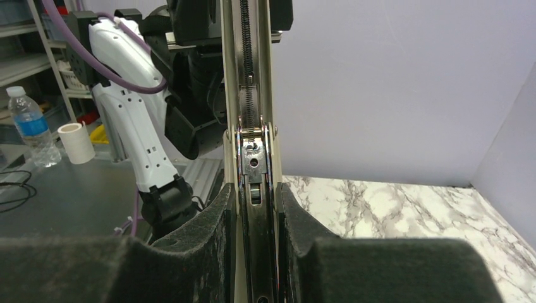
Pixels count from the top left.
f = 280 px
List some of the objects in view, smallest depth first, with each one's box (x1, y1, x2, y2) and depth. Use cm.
black cable: [0, 170, 37, 213], 67.6 cm
clear plastic water bottle: [6, 86, 61, 167], 69.0 cm
white paper roll: [58, 123, 95, 164], 74.2 cm
metal shelf rack: [27, 0, 76, 122], 175.9 cm

